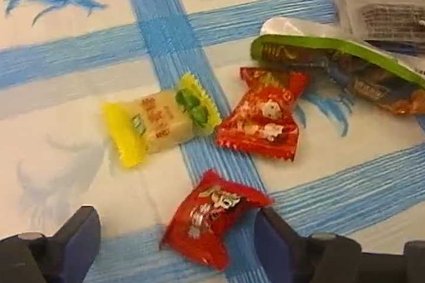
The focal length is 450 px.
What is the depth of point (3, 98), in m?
0.21
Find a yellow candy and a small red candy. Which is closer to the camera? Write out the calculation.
Yellow candy: pixel (156, 119), depth ~ 18.7 cm
Small red candy: pixel (213, 218), depth ~ 15.8 cm
Depths: 15.8 < 18.7
Answer: small red candy
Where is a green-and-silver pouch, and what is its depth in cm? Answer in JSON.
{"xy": [360, 73], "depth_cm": 19.5}
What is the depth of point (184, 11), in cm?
24.4
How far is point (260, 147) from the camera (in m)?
0.18
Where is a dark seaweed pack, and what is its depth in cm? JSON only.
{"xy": [399, 16], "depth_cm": 21.7}
